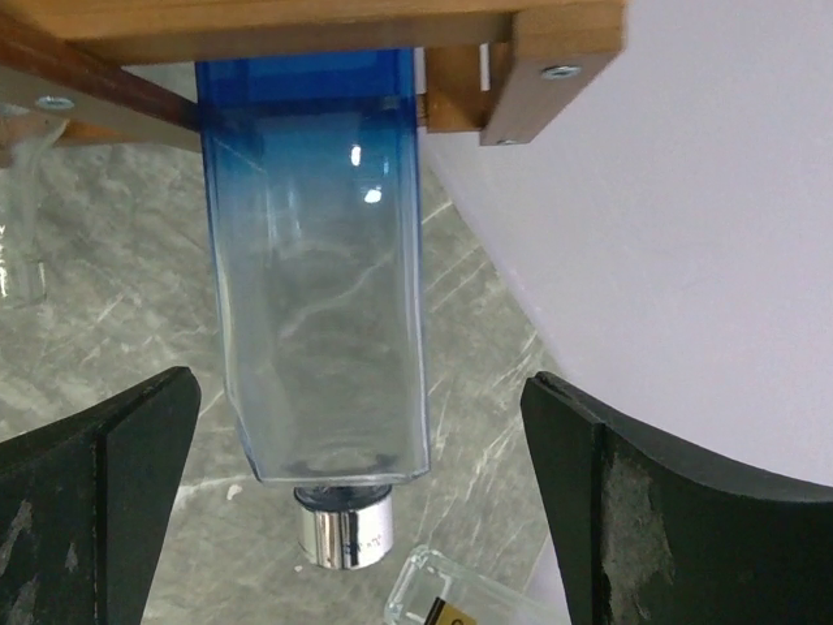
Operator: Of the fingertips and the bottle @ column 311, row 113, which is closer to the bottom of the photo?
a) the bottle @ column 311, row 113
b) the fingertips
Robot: b
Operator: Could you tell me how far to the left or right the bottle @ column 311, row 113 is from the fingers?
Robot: 1.3 centimeters to the left
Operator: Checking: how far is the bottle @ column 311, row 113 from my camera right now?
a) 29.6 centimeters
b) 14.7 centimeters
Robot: b
